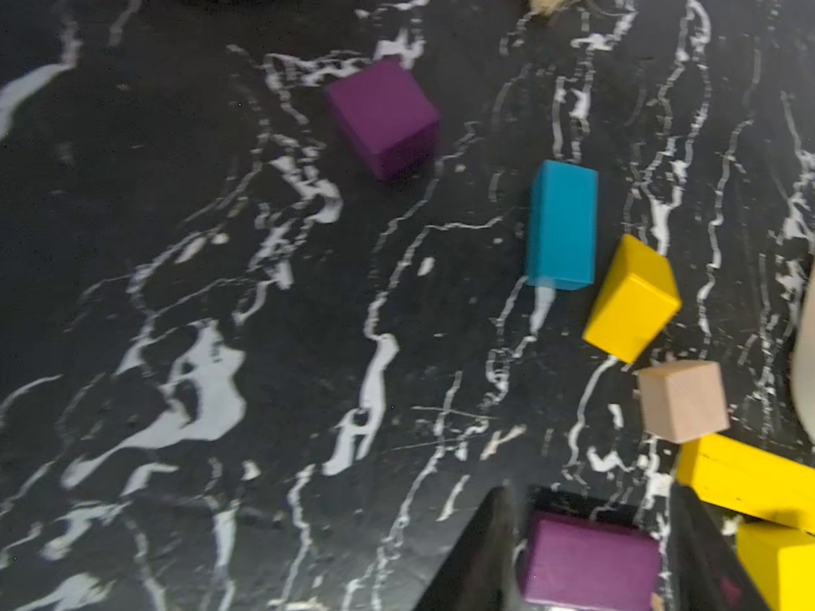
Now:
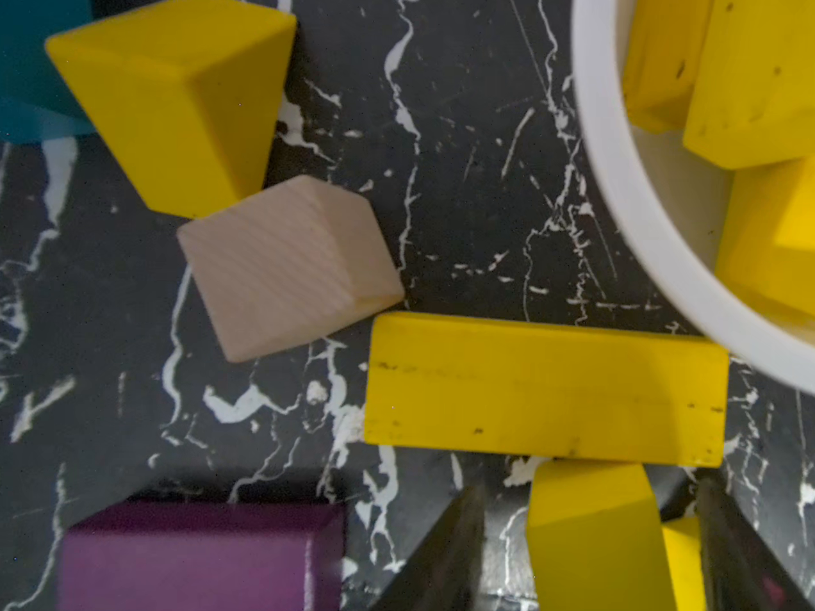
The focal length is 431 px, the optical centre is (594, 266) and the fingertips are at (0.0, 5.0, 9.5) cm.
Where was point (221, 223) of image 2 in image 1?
[684, 377]
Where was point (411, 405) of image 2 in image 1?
[713, 479]
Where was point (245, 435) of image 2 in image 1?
[605, 480]
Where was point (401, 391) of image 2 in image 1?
[711, 470]
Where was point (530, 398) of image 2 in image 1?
[762, 486]
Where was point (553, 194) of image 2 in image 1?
[758, 379]
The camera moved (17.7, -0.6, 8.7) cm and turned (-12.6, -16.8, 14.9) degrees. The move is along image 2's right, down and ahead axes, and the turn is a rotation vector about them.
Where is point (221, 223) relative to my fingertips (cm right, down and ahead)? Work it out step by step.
In image 1: (684, 377)
Lens distortion: small
Corrected for the turn = (684, 377) rotated by (12.6, 16.8, -14.9) degrees = (840, 241)
Parallax in x = 840 - 221 = 619 px
Pixels from centre = 840 - 594 = 246 px
Depth = (focal length · move right - pixels from centre · move ahead) / parallax = (431 · 17.7 - 246 · 8.7) / 619 = (7628.7 - 2140.2) / 619 = 5488.5 / 619 = 8.9 cm
Right of the camera = (x - centre x) · depth / focal length = (221 - 594) · 8.9 / 431 = -7.7 cm
Down from the camera = (y - centre y) · depth / focal length = (223 - 266) · 8.9 / 431 = -0.9 cm
Offset = (right, down, depth) - fingertips = (-7.7, -0.9, 8.9) - (0.0, 5.0, 9.5) = (-7.7, -5.9, -0.6) cm
Would closing now pinch that exact spot? no
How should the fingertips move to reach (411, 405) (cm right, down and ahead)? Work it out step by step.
In image 1: (713, 479)
Lens distortion: small
Corrected for the turn = (713, 479) rotated by (12.6, 16.8, -14.9) degrees = (894, 338)
Parallax in x = 894 - 411 = 483 px
Pixels from centre = 894 - 594 = 300 px
Depth = (focal length · move right - pixels from centre · move ahead) / parallax = (431 · 17.7 - 300 · 8.7) / 483 = (7628.7 - 2610) / 483 = 5018.7 / 483 = 10.4 cm
Right of the camera ≈ -4.4 cm
Down from the camera ≈ 3.2 cm
Offset = (right, down, depth) - fingertips = (-4.4, 3.2, 10.4) - (0.0, 5.0, 9.5) = (-4.4, -1.8, 0.9) cm
Would closing now pinch that exact spot? no
